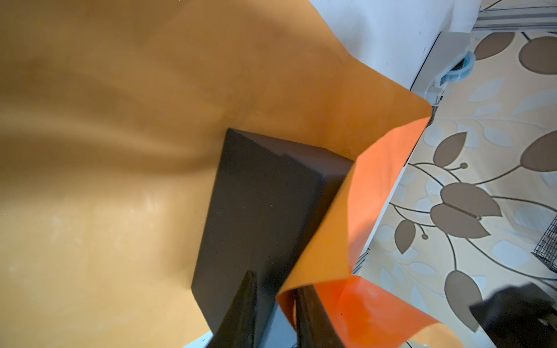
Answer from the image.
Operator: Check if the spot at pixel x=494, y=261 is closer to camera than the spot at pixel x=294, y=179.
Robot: no
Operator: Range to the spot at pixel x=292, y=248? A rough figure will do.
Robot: 3 inches
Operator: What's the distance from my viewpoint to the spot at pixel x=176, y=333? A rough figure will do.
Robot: 6 inches
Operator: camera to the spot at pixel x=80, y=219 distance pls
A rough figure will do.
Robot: 3 inches
